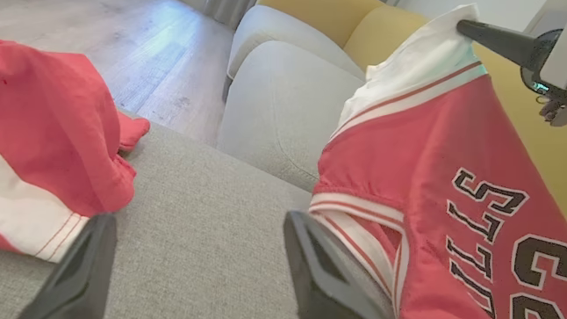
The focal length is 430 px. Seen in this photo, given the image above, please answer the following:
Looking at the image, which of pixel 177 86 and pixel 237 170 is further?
pixel 177 86

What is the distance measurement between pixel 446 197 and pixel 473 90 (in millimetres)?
94

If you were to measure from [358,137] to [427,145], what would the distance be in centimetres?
5.9

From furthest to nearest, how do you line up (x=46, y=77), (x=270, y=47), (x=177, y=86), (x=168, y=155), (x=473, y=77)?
1. (x=177, y=86)
2. (x=270, y=47)
3. (x=473, y=77)
4. (x=168, y=155)
5. (x=46, y=77)

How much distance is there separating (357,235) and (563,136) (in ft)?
2.735

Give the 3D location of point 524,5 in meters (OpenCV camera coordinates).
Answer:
(0.949, -0.612, 1.954)

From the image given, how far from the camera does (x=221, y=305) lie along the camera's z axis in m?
0.232

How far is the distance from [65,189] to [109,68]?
1.418 metres

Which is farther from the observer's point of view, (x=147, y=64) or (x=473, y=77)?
(x=147, y=64)

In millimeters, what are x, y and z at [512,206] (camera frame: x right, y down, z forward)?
(178, 39, 375)

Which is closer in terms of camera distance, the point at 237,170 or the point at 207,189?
the point at 207,189

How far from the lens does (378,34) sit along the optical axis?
2.324 meters

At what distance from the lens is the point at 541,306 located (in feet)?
1.125

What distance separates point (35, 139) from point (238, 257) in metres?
0.144

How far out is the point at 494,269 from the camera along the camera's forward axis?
1.180 ft

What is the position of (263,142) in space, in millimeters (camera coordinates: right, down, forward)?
(-34, -27, 720)

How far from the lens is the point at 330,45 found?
220.7cm

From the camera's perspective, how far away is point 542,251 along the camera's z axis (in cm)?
36.0

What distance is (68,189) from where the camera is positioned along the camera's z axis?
0.715 ft

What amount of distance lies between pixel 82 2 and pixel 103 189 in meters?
2.189

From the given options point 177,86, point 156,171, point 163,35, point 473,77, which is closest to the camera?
point 156,171

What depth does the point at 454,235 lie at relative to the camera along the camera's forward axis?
1.189ft

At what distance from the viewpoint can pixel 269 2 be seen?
9.096ft
